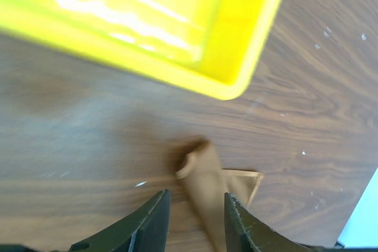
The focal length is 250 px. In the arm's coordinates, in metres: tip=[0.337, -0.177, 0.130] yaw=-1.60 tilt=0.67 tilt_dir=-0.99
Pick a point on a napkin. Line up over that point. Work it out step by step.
Napkin: at (207, 186)
Spot straight below the gripper: (132, 132)
Error right in the picture ≈ 0.077 m
Error up in the picture ≈ -0.081 m
Picture right, in the arm's axes = (cos(yaw), sin(yaw)) = (cos(-1.60), sin(-1.60)) = (-0.029, -1.000)
Picture up, in the arm's axes = (-sin(yaw), cos(yaw)) = (1.000, -0.029)
Move = error right · picture right + error up · picture up = 0.077 · (-0.029, -1.000) + (-0.081) · (1.000, -0.029) = (-0.083, -0.075) m
Goal = tip + move = (0.337, -0.177) + (-0.083, -0.075) = (0.254, -0.252) m
Length of the move = √((-0.083)² + (-0.075)²) = 0.112 m
Lined up already (within 0.02 m)? 0.112 ≥ 0.02, so no
